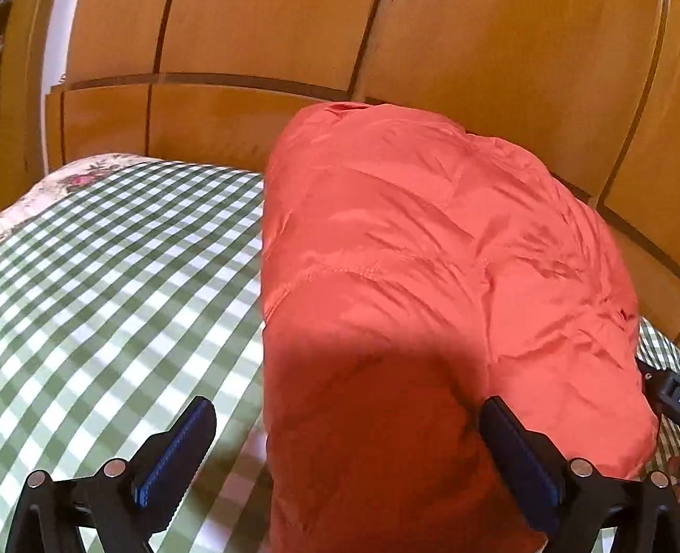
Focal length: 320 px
depth from camera for the point at <191, 203>
Use a full sentence.
The distance between the lens and the point at <191, 203> is 335 mm.
How far off is the point at <142, 91> from the point at <130, 239>? Use a full sentence.
From the point at <130, 239> to the point at <142, 91> it is 384 mm.
How far does the green checked bed cover at <86, 285> sit from the point at <79, 399>? Use a full sentence.
The distance of the point at <79, 399> from the green checked bed cover at <86, 285> is about 108 mm.
